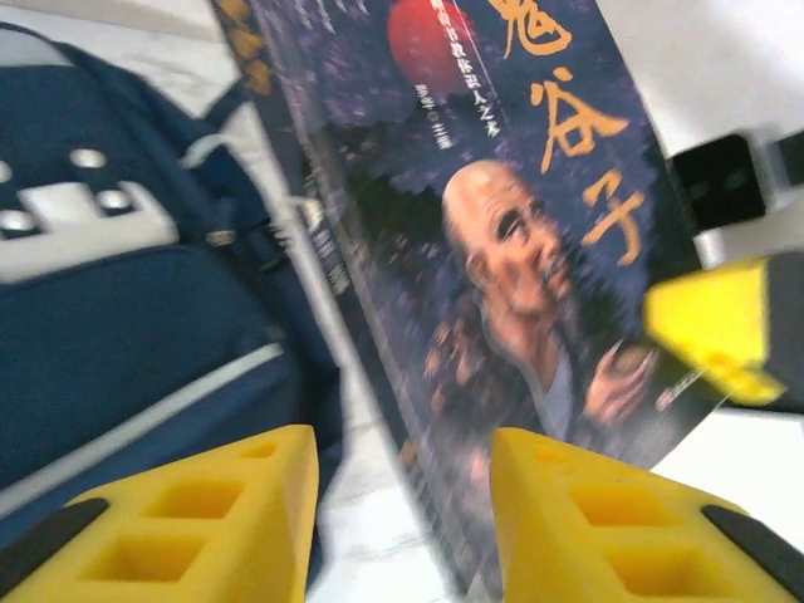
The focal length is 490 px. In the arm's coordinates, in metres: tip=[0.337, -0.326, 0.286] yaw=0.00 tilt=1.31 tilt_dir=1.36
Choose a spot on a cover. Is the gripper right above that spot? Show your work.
Cover: at (526, 251)
Going straight down, the gripper lands at: (125, 598)
Offset right in the picture ~ 0.040 m
Offset up in the picture ~ 0.074 m
Picture right, in the arm's axes = (cos(yaw), sin(yaw)) = (cos(0.00), sin(0.00)) = (1.000, 0.000)
Picture up, in the arm's axes = (-sin(yaw), cos(yaw)) = (0.000, 1.000)
Move = offset right * picture right + offset up * picture up = 0.040 * (1.000, 0.000) + 0.074 * (0.000, 1.000) = (0.040, 0.074) m
Goal = tip + move = (0.337, -0.326) + (0.040, 0.074) = (0.377, -0.252) m
Length of the move = sqrt(0.040**2 + 0.074**2) = 0.084 m
Lined up (within 0.02 m)? 0.084 >= 0.02, so no
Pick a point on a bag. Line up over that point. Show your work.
Bag: at (126, 327)
Going straight down, the gripper lands at: (125, 598)
Offset right in the picture ~ -0.048 m
Offset up in the picture ~ 0.127 m
Picture right, in the arm's axes = (cos(yaw), sin(yaw)) = (cos(0.00), sin(0.00)) = (1.000, 0.000)
Picture up, in the arm's axes = (-sin(yaw), cos(yaw)) = (0.000, 1.000)
Move = offset right * picture right + offset up * picture up = -0.048 * (1.000, 0.000) + 0.127 * (0.000, 1.000) = (-0.048, 0.127) m
Goal = tip + move = (0.337, -0.326) + (-0.048, 0.127) = (0.289, -0.199) m
Length of the move = sqrt((-0.048)**2 + 0.127**2) = 0.136 m
Lined up already (within 0.02 m)? 0.136 >= 0.02, so no
